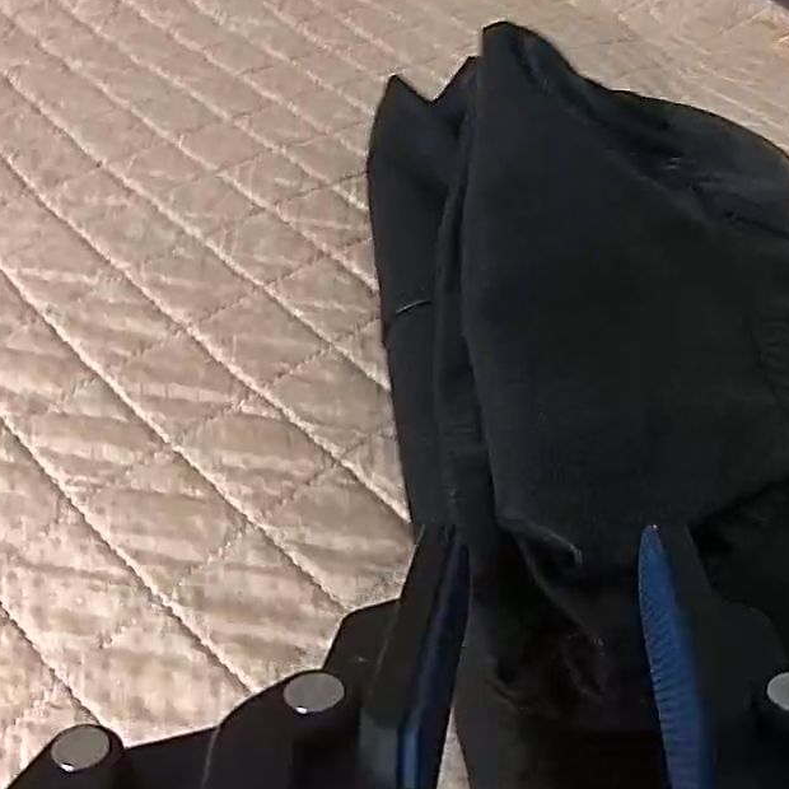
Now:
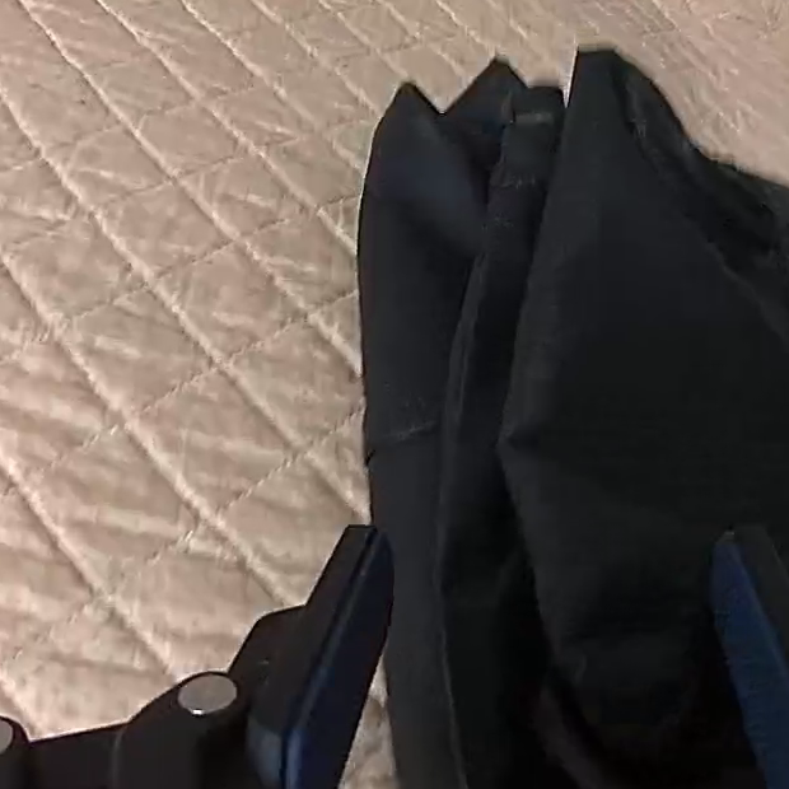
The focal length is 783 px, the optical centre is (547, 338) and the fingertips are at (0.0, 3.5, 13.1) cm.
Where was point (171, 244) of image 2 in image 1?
[214, 214]
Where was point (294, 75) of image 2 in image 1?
[304, 97]
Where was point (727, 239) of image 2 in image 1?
[634, 154]
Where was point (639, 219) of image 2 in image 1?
[554, 152]
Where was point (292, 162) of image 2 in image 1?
[308, 155]
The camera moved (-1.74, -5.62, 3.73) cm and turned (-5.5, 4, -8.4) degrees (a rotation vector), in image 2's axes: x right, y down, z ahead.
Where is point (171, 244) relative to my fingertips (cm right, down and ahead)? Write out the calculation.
In image 1: (214, 214)
Lens distortion: significant, but it mostly cancels in the depth
With the camera's turn undone = (214, 214) rotated by (5.5, -4, 8.4) degrees = (168, 76)
Shift in y = 76 − 244 = -168 px
Pixels from centre = 76 − 338 = -262 px
Depth = (focal length × move down − pixels from centre × move ahead) ÷ shift = (783 × (-5.62) − (-262) × 3.73) ÷ (-168) = (-4400.46 − (-977.26)) ÷ (-168) = -3423.2 ÷ (-168) = 20.4 cm
Right of the camera ≈ -10.7 cm
Down from the camera ≈ -2.7 cm
From the fingertips = (right, down, depth) − fingertips = (-10.7, -2.7, 20.4) − (0.0, 3.5, 13.1) = (-10.7, -6.2, 7.3) cm
Would closing now pinch that exact spot? no
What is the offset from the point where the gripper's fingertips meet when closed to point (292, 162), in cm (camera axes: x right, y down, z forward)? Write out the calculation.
In image 1: (308, 155)
Lens distortion: significant, but it mostly cancels in the depth
With the camera's turn undone = (308, 155) rotated by (5.5, -4, 8.4) degrees = (276, 29)
Shift in y = 29 − 162 = -133 px
Pixels from centre = 29 − 338 = -309 px
Depth = (focal length × move down − pixels from centre × move ahead) ÷ shift = (783 × (-5.62) − (-309) × 3.73) ÷ (-133) = (-4400.46 − (-1152.57)) ÷ (-133) = -3247.89 ÷ (-133) = 24.4 cm
Right of the camera ≈ -8.4 cm
Down from the camera ≈ -5.8 cm
From the fingertips = (right, down, depth) − fingertips = (-8.4, -5.8, 24.4) − (0.0, 3.5, 13.1) = (-8.4, -9.3, 11.3) cm
Would closing now pinch that exact spot? no
